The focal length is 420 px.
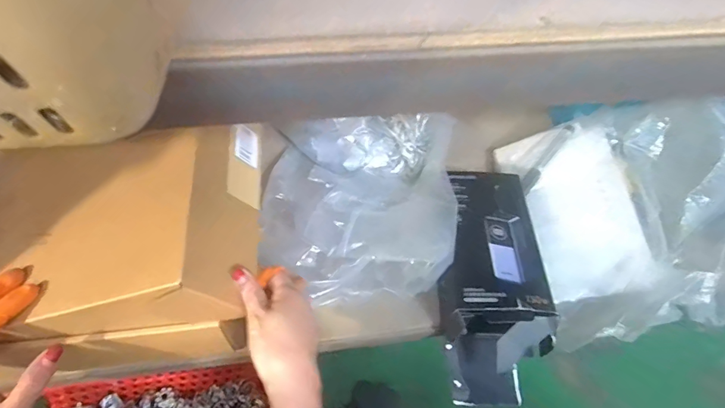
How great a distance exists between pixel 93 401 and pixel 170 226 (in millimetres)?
319

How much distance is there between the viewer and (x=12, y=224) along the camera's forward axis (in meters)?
0.402

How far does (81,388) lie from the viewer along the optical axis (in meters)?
0.501

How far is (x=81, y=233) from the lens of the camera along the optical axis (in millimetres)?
379

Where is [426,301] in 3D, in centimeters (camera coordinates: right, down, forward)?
(7.6, 11.5, 49.8)

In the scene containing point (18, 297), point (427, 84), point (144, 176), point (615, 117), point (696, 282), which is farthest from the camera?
point (615, 117)

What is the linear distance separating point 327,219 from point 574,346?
0.298m

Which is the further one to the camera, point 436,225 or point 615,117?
point 615,117

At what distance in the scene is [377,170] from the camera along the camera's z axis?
0.581m

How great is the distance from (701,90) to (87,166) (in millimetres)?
674

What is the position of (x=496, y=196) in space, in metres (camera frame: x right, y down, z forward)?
(0.159, -0.009, 0.501)

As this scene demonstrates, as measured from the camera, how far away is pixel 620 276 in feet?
1.563

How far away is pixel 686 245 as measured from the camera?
1.617 feet

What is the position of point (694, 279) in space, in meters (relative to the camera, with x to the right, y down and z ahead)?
(0.366, 0.084, 0.463)

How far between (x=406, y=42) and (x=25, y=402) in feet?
1.275

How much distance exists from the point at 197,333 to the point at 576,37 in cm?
41.5

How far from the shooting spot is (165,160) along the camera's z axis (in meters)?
0.390

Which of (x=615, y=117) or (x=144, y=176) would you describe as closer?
(x=144, y=176)

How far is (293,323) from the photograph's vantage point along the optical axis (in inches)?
13.31

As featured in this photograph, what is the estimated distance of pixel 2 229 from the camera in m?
0.400

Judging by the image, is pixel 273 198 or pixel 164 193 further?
pixel 273 198

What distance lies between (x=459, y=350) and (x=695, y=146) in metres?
0.357

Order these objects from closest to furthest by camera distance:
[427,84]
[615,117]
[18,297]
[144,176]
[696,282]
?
1. [427,84]
2. [18,297]
3. [144,176]
4. [696,282]
5. [615,117]
